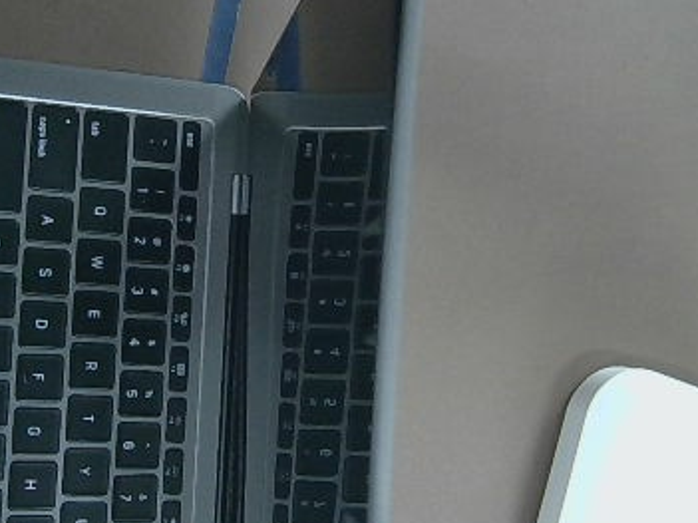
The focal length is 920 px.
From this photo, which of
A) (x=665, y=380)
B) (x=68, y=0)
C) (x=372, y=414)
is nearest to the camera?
(x=372, y=414)

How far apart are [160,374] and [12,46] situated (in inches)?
5.27

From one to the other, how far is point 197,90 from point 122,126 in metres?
0.033

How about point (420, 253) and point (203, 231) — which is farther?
point (420, 253)

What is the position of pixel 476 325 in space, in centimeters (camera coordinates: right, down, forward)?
(5.3, 2.7, 40.3)

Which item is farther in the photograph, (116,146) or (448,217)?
(448,217)

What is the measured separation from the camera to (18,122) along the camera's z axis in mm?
327

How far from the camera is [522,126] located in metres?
0.417

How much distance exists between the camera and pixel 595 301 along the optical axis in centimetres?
42.7

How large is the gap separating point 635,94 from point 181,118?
0.705ft

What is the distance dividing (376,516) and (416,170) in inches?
9.96

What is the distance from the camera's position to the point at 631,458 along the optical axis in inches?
16.43

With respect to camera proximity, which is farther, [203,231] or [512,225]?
[512,225]

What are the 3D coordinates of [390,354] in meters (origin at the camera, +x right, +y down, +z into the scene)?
(0.007, 0.016, 0.156)

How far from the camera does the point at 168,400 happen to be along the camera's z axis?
0.343 metres

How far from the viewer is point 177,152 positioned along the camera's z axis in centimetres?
34.9

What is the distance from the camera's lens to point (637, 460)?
419 mm

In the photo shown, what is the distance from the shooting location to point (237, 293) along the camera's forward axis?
0.356m

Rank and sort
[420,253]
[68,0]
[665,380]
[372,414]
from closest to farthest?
[372,414], [68,0], [420,253], [665,380]

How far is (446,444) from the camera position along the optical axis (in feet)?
1.293

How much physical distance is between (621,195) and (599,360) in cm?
7.5

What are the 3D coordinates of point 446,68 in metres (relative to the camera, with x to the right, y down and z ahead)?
(0.041, -0.082, 0.404)

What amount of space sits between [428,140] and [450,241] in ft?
0.144
